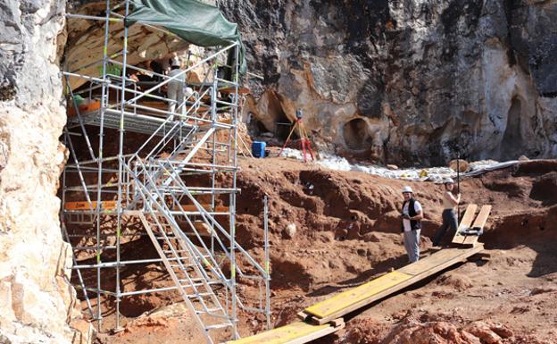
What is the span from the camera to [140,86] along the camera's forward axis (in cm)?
1409

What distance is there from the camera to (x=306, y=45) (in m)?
21.9

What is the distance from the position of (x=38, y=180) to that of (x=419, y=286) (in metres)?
6.82

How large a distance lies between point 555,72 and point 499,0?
4.03 meters

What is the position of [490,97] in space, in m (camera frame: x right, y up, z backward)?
(8.88, 3.10, -21.72)

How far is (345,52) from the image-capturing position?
2208 cm

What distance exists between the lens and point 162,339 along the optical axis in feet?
32.1

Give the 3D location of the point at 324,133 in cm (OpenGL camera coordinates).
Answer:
(195, 163, -2195)

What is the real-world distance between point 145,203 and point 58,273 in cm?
194

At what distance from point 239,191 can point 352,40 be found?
12414 millimetres

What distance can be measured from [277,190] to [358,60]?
10540 millimetres

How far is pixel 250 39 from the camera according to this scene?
21.3 m

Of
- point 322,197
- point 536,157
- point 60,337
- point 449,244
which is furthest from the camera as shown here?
point 536,157

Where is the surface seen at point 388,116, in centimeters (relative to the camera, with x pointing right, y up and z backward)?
(468, 235, -2202)

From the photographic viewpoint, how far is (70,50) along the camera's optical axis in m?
10.7

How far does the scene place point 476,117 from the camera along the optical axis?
856 inches

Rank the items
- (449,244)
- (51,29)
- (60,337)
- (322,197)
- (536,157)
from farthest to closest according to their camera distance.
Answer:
(536,157)
(322,197)
(449,244)
(51,29)
(60,337)

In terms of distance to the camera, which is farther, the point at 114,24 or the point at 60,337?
the point at 114,24

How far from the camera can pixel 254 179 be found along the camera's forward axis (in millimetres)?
13531

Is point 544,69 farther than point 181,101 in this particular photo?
Yes

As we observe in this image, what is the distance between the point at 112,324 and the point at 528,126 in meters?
18.3

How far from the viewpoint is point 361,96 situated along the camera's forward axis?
22.0 metres

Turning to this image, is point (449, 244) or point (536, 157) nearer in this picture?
point (449, 244)
